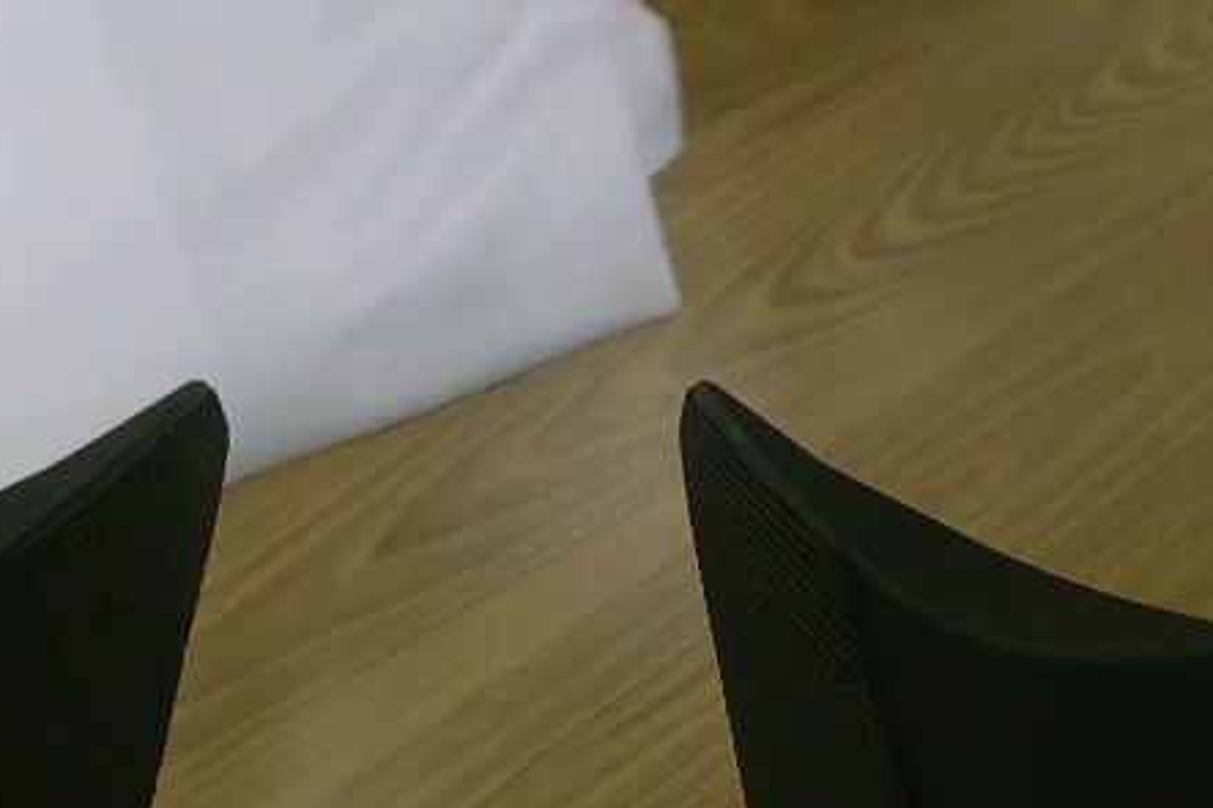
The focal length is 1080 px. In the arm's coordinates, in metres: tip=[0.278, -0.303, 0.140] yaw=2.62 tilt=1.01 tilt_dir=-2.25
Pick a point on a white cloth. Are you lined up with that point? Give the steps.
White cloth: pixel (110, 31)
Spot straight below the gripper: (361, 406)
Offset right in the picture ~ -0.058 m
Offset up in the picture ~ 0.084 m
Picture right, in the arm's axes = (cos(yaw), sin(yaw)) = (cos(2.62), sin(2.62)) = (-0.867, 0.498)
Picture up, in the arm's axes = (-sin(yaw), cos(yaw)) = (-0.498, -0.867)
Move = offset right * picture right + offset up * picture up = -0.058 * (-0.867, 0.498) + 0.084 * (-0.498, -0.867) = (0.008, -0.102) m
New position = tip + move = (0.278, -0.303) + (0.008, -0.102) = (0.286, -0.405) m
Length of the move = sqrt(0.008**2 + (-0.102)**2) = 0.102 m
Lined up (within 0.02 m)? 0.102 >= 0.02, so no
